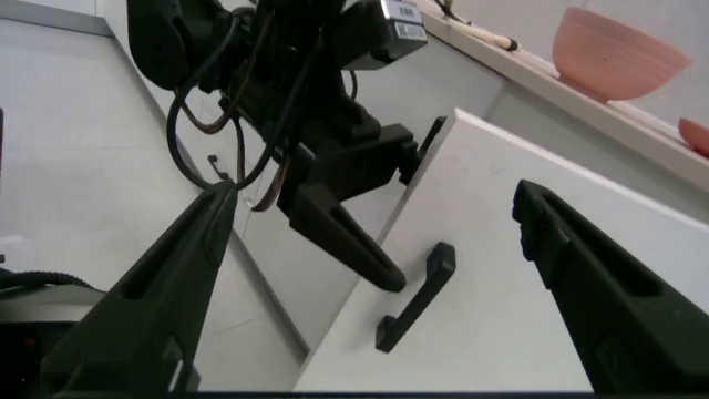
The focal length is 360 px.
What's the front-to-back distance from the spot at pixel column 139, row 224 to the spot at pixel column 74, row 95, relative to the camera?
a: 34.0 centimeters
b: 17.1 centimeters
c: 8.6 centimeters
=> a
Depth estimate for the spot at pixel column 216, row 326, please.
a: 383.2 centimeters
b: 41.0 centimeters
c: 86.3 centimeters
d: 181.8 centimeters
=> c
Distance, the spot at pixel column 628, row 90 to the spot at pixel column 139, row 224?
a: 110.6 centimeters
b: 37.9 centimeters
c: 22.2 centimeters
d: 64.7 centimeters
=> a
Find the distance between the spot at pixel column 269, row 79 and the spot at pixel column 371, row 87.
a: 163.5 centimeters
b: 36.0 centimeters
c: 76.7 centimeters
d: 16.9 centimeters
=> b
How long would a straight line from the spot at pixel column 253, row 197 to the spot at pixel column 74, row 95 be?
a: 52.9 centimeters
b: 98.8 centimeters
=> b
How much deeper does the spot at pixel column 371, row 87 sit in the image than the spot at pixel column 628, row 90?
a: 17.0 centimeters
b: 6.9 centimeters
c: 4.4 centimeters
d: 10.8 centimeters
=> a
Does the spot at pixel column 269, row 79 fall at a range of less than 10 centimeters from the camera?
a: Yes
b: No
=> b
